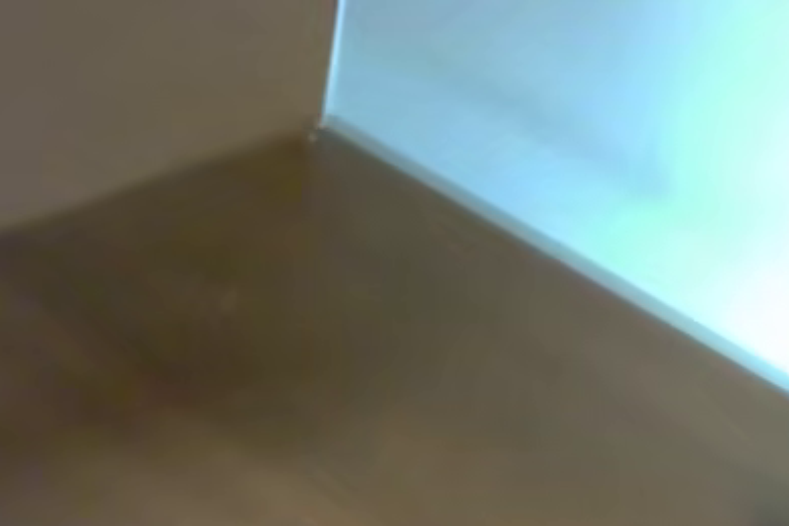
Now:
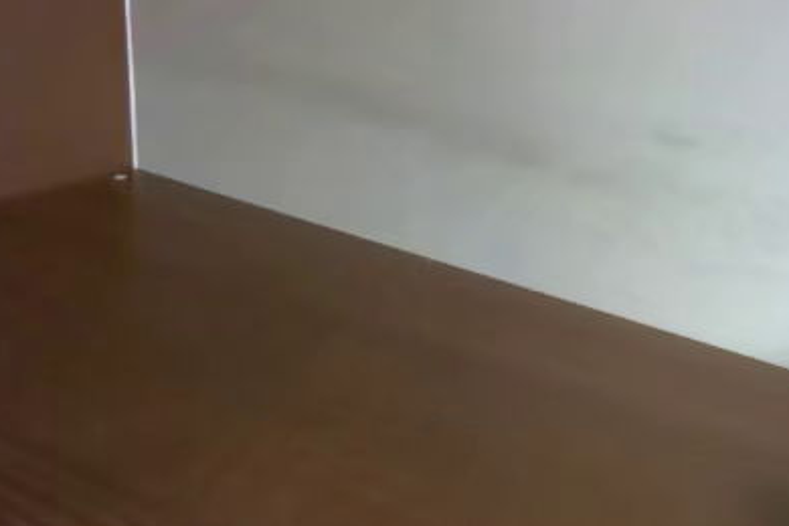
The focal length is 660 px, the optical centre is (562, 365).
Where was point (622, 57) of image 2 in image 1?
[744, 130]
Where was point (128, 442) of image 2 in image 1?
[323, 406]
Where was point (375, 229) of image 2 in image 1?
[507, 219]
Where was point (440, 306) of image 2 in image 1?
[548, 307]
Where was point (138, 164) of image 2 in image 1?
[325, 124]
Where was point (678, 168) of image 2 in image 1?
[772, 231]
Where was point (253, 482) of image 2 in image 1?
[401, 453]
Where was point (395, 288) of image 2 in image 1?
[516, 283]
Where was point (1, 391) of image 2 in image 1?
[245, 351]
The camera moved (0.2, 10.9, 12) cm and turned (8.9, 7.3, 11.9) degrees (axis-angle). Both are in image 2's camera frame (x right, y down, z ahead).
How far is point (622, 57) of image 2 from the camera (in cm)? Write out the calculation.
In image 1: (744, 130)
Lens distortion: small
With the camera's turn undone = (744, 130) rotated by (-8.9, -7.3, -11.9) degrees = (612, 222)
Disparity in y = 222 - 57 = 165 px
Pixels from centre = 222 - 365 = -143 px
Depth = (focal length * move down - pixels from centre * move ahead) / disparity = (660 * 10.9 - (-143) * 12) / 165 = (7194 - (-1716)) / 165 = 8910 / 165 = 54.0 cm
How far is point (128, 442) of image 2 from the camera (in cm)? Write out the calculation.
In image 1: (323, 406)
Lens distortion: small
With the camera's turn undone = (323, 406) rotated by (-8.9, -7.3, -11.9) degrees = (241, 578)
Disparity in y = 578 - 442 = 136 px
Pixels from centre = 578 - 365 = 213 px
Depth = (focal length * move down - pixels from centre * move ahead) / disparity = (660 * 10.9 - 213 * 12) / 136 = (7194 - 2556) / 136 = 4638 / 136 = 34.1 cm
